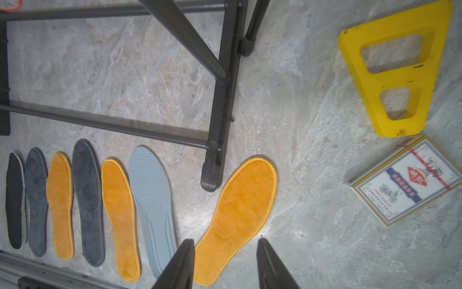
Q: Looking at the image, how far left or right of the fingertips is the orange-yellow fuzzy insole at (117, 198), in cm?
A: left by 21.8
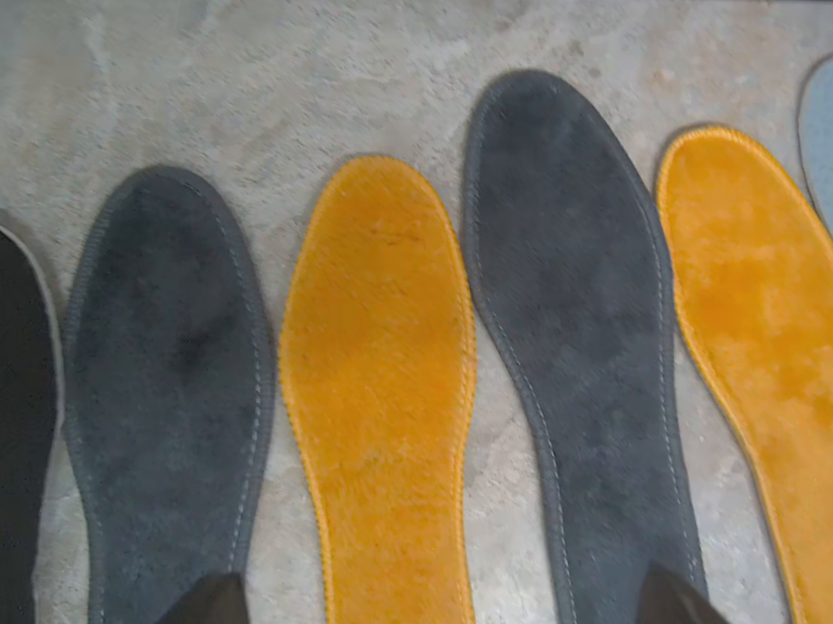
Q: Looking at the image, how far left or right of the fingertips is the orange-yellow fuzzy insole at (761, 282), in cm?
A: right by 14.0
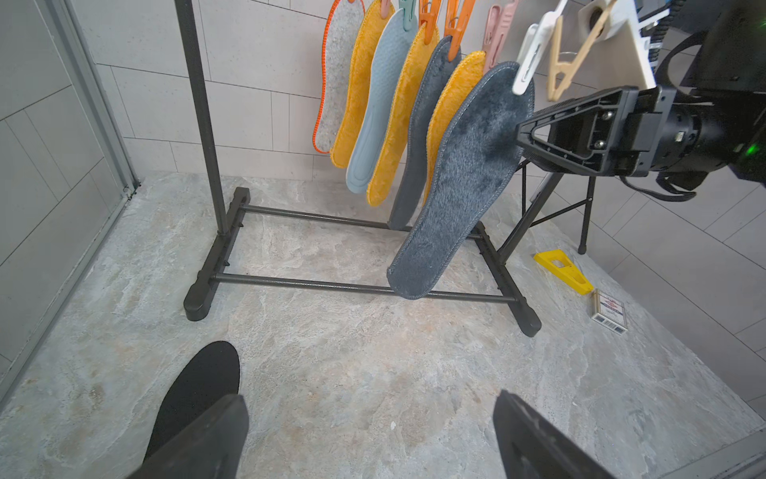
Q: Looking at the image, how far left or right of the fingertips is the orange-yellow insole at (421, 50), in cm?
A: right by 5.6
